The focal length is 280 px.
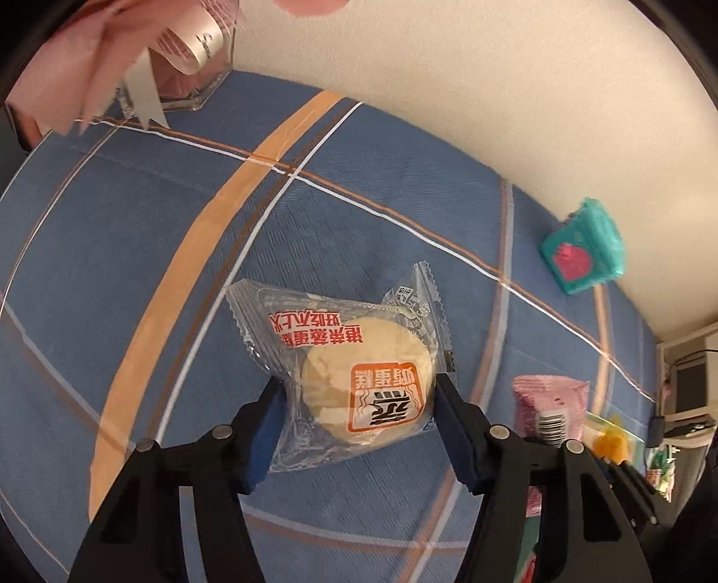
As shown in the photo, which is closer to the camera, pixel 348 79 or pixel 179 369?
pixel 179 369

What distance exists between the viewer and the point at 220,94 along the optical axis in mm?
206

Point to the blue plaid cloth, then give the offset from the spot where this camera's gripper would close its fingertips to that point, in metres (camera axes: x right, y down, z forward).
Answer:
(135, 251), offset (-0.155, -0.074, 0.014)

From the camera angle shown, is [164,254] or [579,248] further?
[579,248]

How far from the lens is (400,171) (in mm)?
224

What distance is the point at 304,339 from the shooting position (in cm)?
9.0

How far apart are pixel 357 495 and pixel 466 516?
94mm

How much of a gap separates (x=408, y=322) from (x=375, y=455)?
0.098m

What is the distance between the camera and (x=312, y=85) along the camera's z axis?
0.796 feet

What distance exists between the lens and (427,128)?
295mm

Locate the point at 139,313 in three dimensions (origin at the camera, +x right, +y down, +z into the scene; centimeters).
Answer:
(-13.9, 0.3, 13.6)

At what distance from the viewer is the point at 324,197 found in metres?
0.193

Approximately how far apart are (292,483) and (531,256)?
292 mm

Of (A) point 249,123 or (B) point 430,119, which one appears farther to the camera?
(B) point 430,119

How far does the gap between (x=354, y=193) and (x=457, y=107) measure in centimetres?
21.0

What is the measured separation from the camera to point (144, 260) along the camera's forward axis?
0.475 ft

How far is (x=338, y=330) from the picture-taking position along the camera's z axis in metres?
0.093

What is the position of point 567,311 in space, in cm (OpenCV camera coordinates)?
(23.1, 0.4, 24.0)
